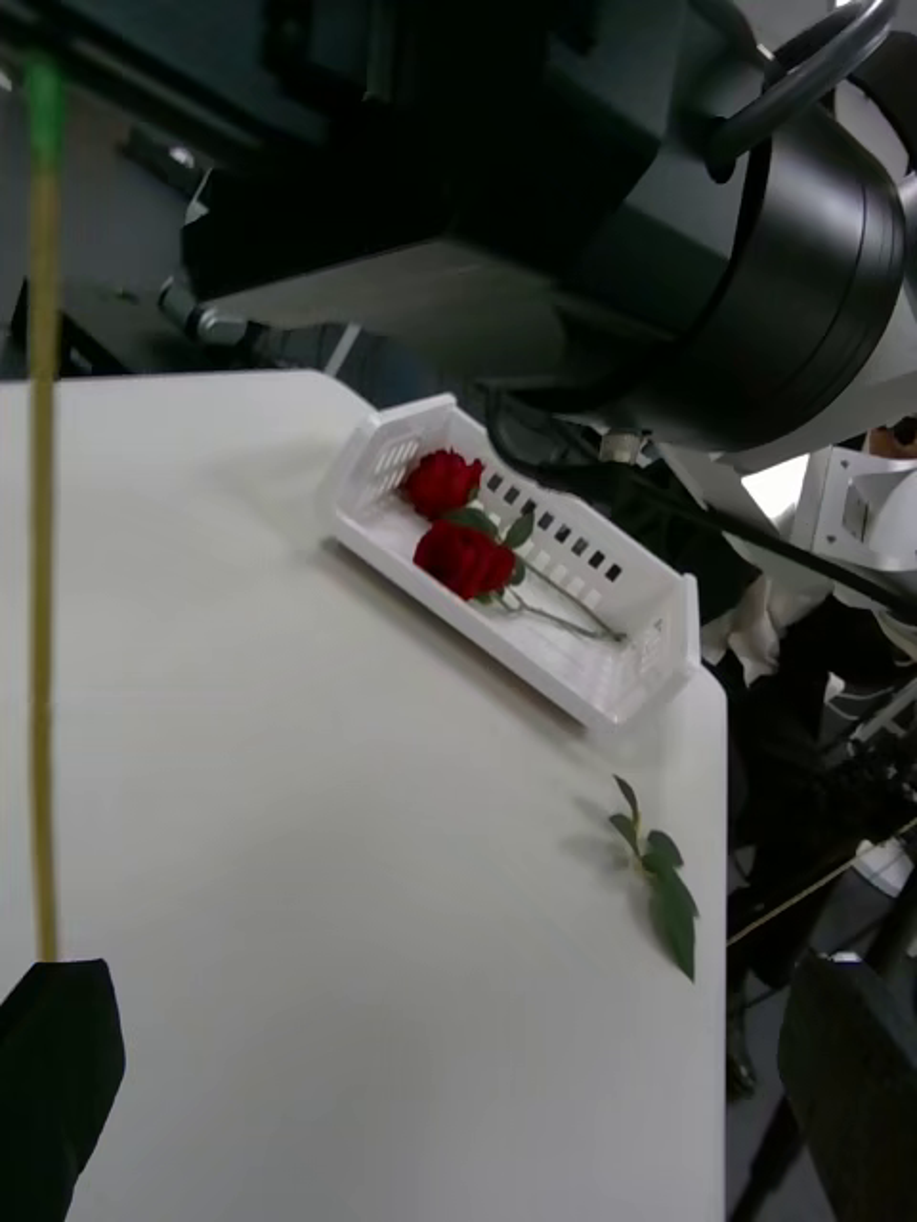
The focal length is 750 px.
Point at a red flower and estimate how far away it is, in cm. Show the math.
Position in the image: (467, 562)
Endpoints: (426, 535), (504, 586)
Apparent size = √((504 - 426)² + (586 - 535)²) = 93 px
Physical size ≈ 8.8 cm
Depth = focal length × physical size / apparent size = 750 × 8.8 / 93 = 71.0 cm
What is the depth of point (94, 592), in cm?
47.8
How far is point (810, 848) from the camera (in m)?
1.14
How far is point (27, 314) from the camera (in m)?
2.12
